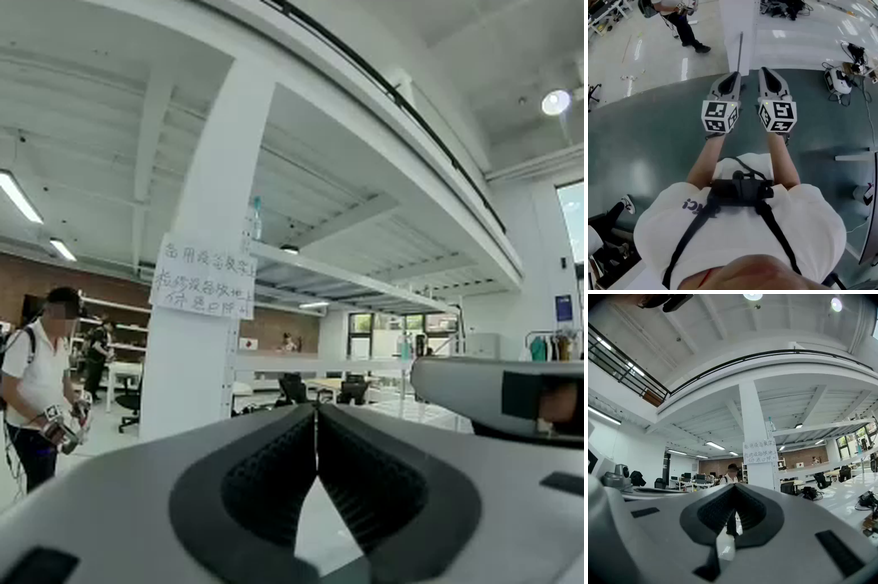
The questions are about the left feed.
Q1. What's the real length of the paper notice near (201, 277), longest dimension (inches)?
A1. Looks like 11.3 inches.

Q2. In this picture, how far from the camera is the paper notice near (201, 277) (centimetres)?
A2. Its depth is about 69.2 centimetres.

